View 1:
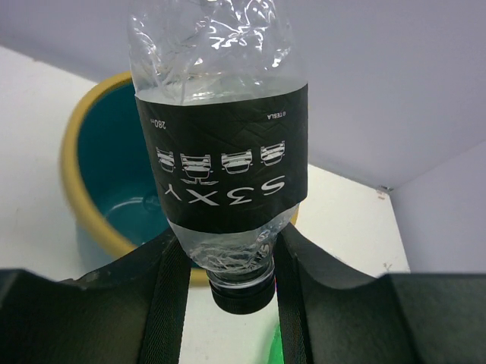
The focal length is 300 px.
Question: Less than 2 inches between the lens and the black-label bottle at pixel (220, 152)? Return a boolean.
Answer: false

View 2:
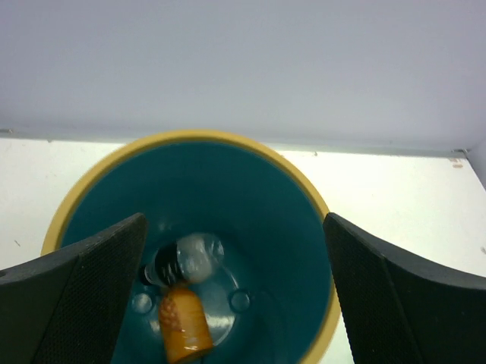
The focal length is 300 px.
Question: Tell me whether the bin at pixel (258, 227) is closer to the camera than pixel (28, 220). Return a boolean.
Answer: true

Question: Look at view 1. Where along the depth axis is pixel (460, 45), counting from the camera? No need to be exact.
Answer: Depth: 23 inches.

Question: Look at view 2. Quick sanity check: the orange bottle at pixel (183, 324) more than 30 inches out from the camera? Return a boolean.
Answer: false

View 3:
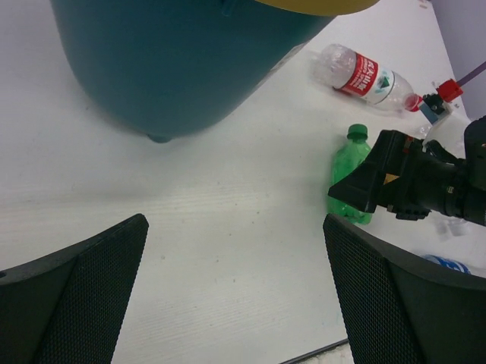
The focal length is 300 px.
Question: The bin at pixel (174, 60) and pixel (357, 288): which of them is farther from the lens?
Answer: The bin at pixel (174, 60), by depth.

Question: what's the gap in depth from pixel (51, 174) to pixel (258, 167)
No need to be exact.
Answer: Approximately 4 inches.

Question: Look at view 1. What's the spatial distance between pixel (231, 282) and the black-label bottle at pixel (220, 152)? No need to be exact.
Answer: Best guess: 2 inches.

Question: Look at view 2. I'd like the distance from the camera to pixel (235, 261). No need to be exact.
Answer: Close to 18 inches.

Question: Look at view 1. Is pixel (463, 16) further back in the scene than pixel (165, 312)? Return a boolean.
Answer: true

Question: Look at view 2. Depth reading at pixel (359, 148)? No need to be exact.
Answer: I'd say 29 inches.

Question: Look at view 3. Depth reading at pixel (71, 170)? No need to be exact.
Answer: Approximately 12 inches.

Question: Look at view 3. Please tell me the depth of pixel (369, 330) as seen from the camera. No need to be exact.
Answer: Roughly 4 inches.

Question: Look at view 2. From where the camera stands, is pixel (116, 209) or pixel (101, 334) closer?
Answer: Pixel (101, 334) is in front.

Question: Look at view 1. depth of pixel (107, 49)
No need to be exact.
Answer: 23 inches.

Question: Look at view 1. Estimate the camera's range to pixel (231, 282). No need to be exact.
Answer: 4 inches, roughly.

